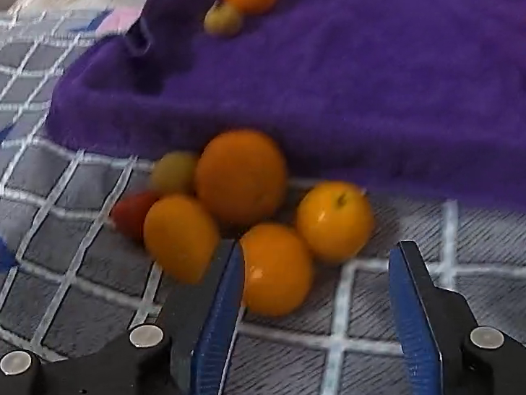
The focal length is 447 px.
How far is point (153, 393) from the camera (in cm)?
6.3
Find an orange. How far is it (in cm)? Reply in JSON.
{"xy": [276, 268], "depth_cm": 16.1}
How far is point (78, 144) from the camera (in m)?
0.240
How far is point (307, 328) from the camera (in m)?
0.165
